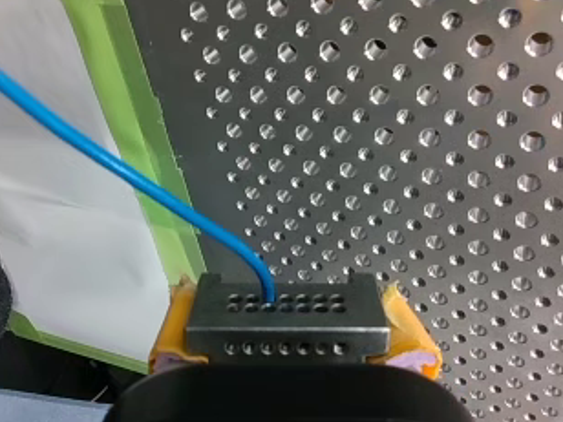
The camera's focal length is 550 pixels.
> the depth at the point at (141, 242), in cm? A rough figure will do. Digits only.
39
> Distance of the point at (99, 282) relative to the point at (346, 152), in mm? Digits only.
285
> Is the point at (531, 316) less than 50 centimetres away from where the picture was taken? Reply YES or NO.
YES
